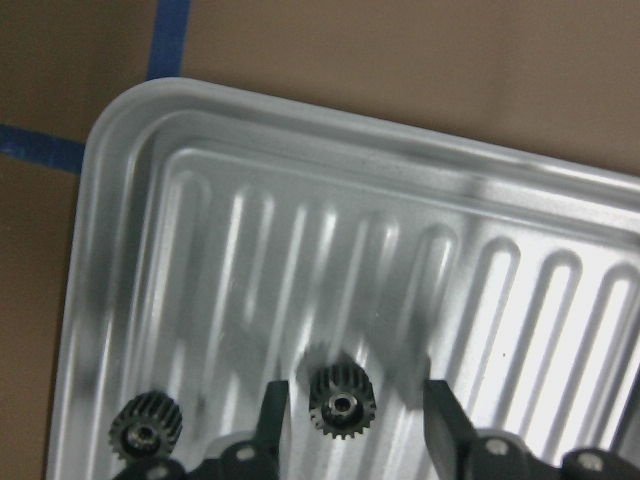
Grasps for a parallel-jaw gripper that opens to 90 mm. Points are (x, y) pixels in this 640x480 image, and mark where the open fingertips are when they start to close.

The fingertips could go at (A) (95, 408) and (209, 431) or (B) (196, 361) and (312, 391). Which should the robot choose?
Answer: A

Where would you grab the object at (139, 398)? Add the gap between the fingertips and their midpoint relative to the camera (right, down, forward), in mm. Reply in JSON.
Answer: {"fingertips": [[135, 364], [164, 468]], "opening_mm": 39, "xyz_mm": [-58, 60, 158]}

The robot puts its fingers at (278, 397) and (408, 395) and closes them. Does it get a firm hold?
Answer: Yes

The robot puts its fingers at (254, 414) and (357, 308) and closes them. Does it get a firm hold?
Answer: No

